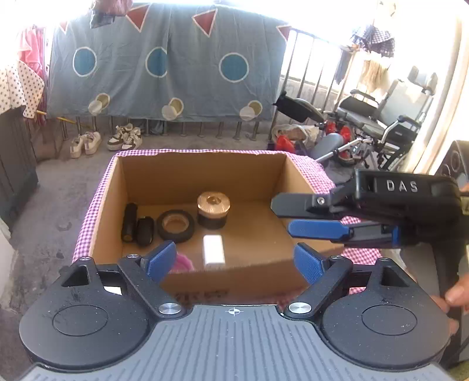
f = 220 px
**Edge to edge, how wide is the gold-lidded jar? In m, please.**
0.050 m

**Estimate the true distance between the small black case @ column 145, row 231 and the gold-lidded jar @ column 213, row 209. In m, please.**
0.114 m

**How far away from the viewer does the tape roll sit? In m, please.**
0.349 m

